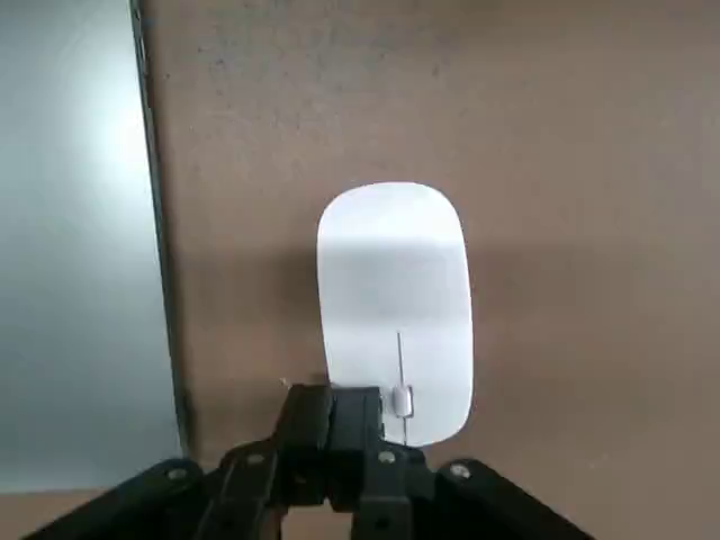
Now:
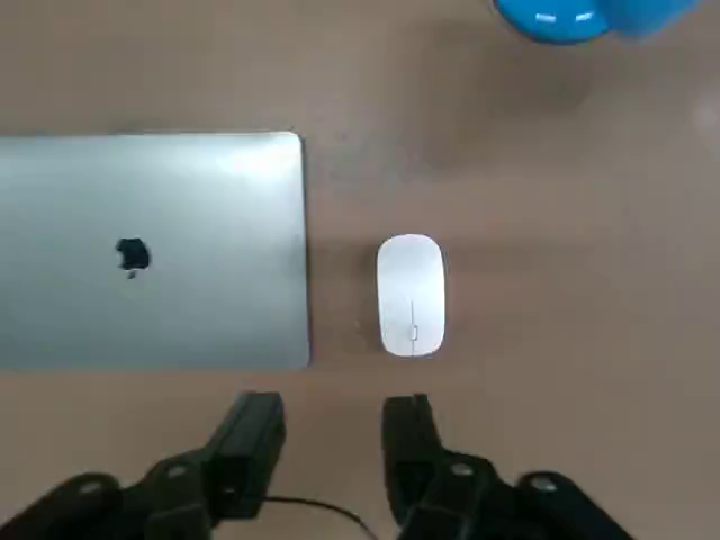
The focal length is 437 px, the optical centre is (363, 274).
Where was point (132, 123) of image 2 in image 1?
out of view
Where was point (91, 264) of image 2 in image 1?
out of view
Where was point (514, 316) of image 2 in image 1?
[615, 357]
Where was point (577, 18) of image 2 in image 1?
out of view
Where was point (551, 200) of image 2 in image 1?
[691, 105]
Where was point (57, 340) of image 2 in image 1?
out of view
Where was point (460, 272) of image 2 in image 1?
[501, 267]
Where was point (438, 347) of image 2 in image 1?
[458, 429]
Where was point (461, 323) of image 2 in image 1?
[506, 375]
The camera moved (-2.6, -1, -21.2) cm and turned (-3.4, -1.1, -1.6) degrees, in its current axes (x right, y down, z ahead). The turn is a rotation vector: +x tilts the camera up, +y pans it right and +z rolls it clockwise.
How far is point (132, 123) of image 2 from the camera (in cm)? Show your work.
Same point in image 1: out of view, so can't triangulate
Depth by eye: about 37.1 cm
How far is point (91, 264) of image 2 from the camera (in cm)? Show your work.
Same point in image 1: out of view, so can't triangulate
Depth by eye: about 38.8 cm
